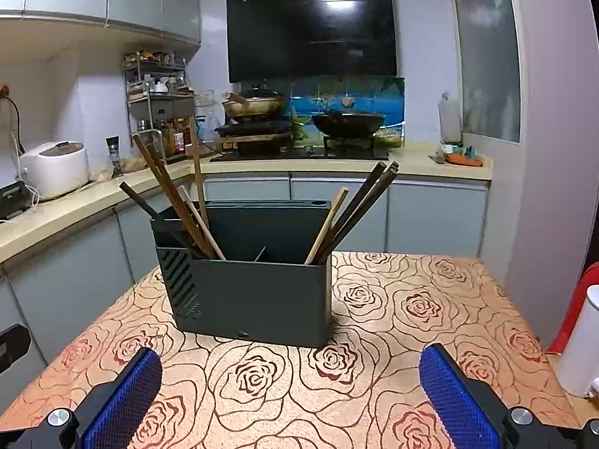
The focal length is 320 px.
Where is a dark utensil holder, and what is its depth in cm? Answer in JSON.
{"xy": [260, 294], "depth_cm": 36.6}
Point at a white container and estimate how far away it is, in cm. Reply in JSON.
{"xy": [448, 107], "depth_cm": 129.6}
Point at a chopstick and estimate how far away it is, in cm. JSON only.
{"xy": [390, 173], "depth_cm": 25.7}
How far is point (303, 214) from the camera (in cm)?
35.9
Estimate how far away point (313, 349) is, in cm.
38.3
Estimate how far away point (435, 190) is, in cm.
105.8
